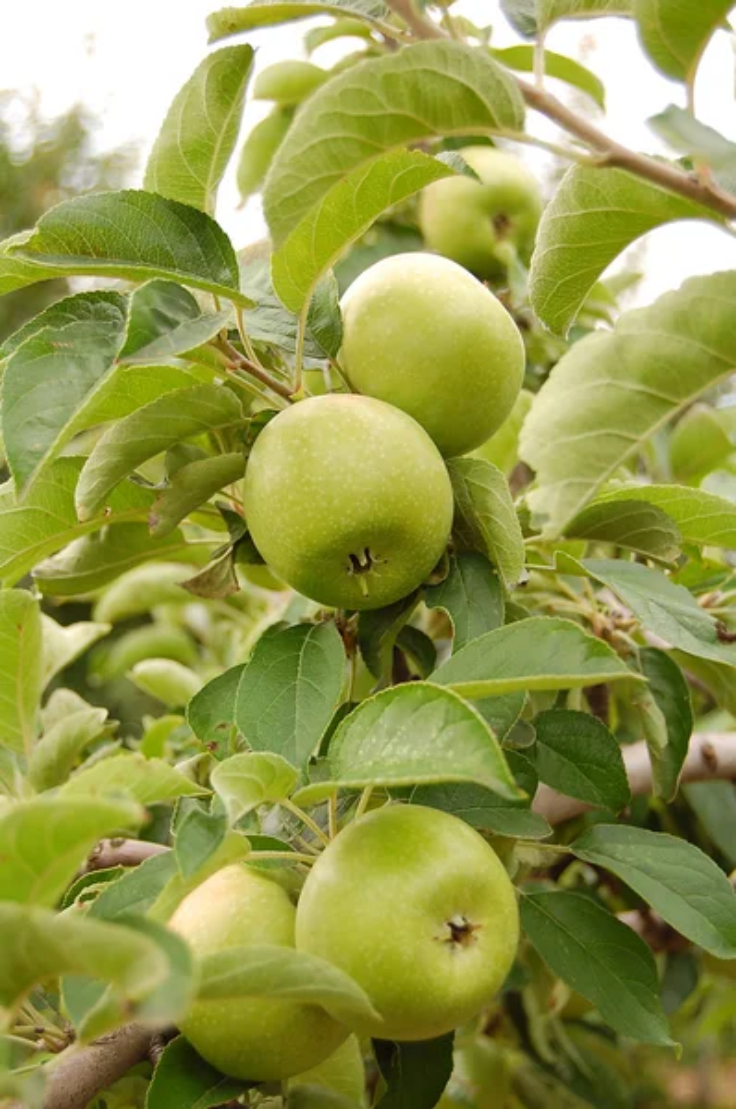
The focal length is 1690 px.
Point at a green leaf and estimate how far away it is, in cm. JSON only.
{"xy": [385, 121], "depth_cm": 53.6}
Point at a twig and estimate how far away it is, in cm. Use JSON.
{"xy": [121, 853], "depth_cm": 70.5}
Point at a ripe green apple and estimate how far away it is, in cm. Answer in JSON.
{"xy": [413, 919], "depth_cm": 54.1}
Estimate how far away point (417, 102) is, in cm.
53.2
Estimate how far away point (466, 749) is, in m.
0.499
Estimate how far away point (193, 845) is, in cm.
50.2
